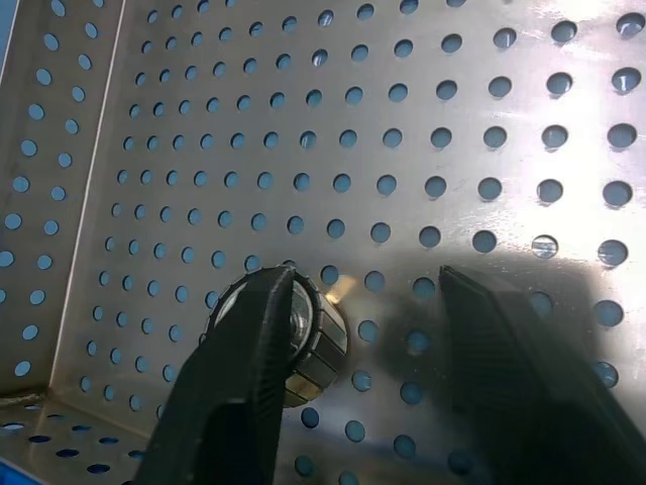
distance from camera to the spot at (241,106) (metres): 0.151
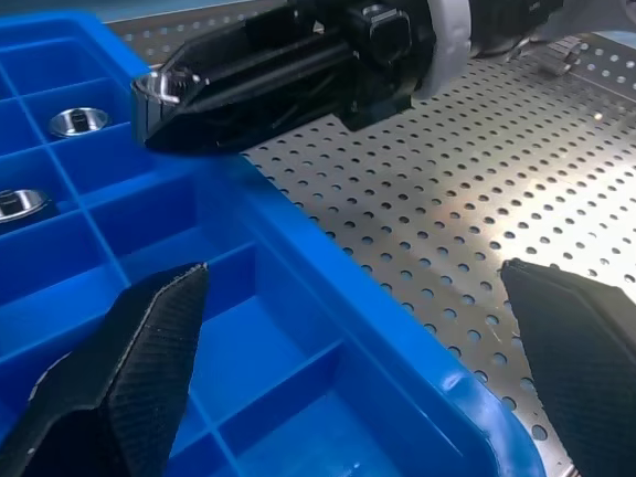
distance from camera to the spot at (298,463) (metres): 0.149
